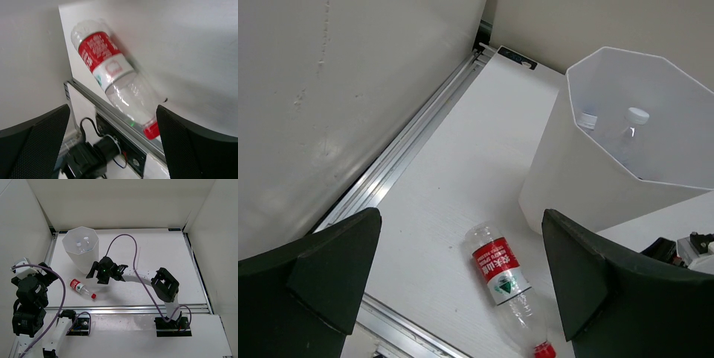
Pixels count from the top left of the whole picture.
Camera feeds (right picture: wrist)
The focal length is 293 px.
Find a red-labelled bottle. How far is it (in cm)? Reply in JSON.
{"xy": [500, 274], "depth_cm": 45.8}
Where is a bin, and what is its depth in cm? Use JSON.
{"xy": [587, 186], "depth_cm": 35.5}
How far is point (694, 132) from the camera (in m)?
0.41
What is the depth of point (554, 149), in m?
0.38
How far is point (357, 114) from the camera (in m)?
0.48
